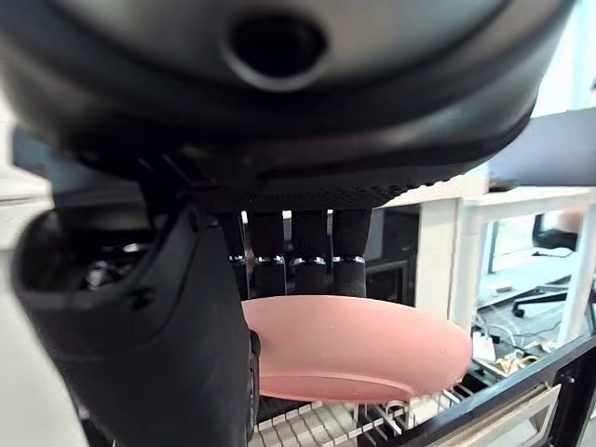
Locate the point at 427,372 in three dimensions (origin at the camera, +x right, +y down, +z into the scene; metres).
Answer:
(0.057, 0.060, 0.122)

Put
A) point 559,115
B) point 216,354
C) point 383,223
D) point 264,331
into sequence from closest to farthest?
1. point 216,354
2. point 264,331
3. point 383,223
4. point 559,115

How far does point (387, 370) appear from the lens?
0.116 m

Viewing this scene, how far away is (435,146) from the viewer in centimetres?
5.9

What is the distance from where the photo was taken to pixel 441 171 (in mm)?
67

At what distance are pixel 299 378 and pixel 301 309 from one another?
59 millimetres

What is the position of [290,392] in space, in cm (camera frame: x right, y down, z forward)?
(-0.4, 9.1, 16.1)

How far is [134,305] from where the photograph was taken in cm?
4.6

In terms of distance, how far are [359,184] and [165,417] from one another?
2.66 inches

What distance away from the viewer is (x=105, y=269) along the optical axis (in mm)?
48

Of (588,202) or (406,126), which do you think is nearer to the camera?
(406,126)

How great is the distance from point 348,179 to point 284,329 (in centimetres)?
6.7

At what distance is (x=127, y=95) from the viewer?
4.4 cm

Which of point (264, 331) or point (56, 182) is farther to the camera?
point (264, 331)

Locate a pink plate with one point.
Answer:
[358, 346]

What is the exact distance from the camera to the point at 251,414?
0.087 m

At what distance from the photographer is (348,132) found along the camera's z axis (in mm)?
54

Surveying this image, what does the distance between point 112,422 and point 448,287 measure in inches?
28.92
